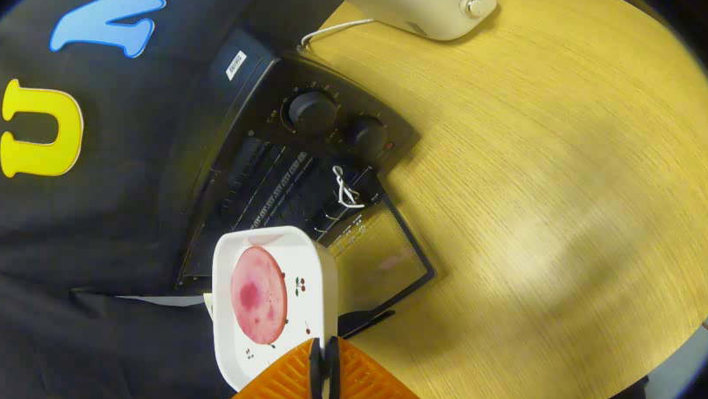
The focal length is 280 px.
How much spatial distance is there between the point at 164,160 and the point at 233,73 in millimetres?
512

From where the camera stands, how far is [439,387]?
0.664 ft

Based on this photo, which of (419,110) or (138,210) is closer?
(419,110)

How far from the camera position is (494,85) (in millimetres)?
254

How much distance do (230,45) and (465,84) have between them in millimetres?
273

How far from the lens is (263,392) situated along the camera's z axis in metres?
0.08

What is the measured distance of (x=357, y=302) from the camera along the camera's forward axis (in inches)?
12.24

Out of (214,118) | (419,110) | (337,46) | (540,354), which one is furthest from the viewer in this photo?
(337,46)

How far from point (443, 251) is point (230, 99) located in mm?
245

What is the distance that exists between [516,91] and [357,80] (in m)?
0.26

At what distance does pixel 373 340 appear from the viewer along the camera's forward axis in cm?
28.0

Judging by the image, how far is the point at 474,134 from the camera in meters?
0.26

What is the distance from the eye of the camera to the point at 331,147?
0.799ft

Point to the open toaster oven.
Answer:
[300,168]

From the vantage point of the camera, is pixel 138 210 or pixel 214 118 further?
pixel 138 210

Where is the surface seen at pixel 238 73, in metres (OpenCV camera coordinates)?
(-0.096, -0.127, 0.205)

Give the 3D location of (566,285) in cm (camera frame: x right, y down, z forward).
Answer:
(16.9, 7.1, 16.2)

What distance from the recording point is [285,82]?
0.18 metres

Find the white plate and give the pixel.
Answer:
[273, 304]
